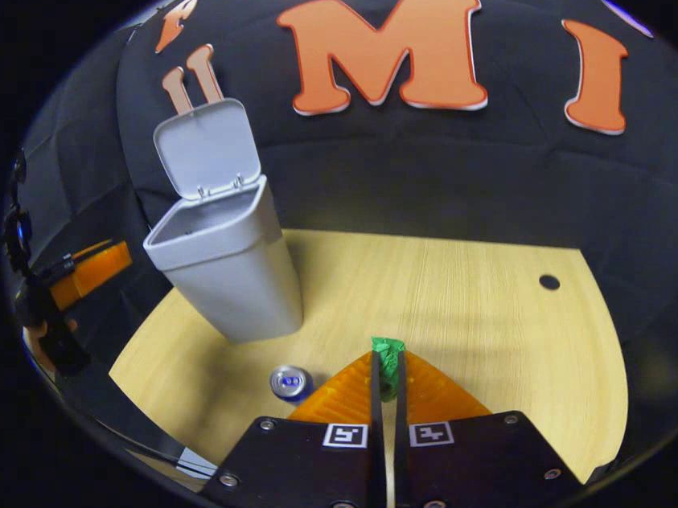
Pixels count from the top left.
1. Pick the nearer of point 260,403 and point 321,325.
point 260,403
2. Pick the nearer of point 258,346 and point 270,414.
point 270,414
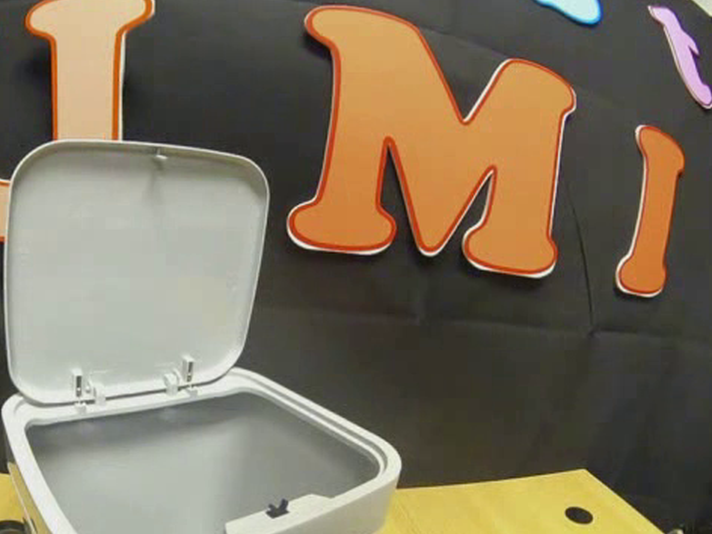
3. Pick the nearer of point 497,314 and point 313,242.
point 313,242
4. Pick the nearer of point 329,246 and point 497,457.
point 329,246
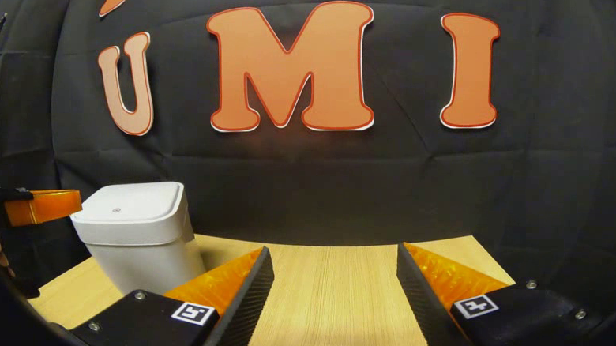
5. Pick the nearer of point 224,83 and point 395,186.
point 224,83
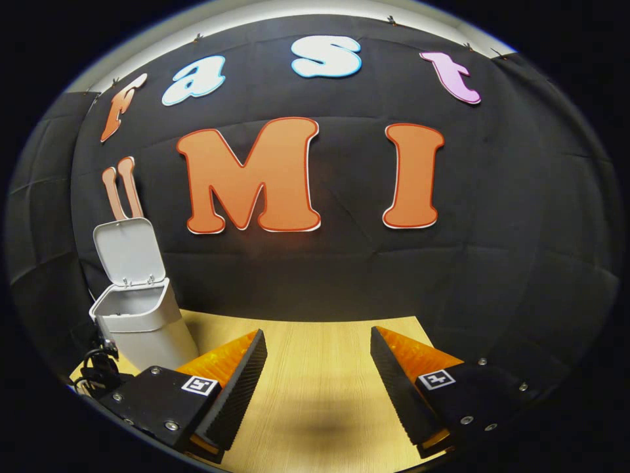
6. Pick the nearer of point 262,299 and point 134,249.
point 134,249
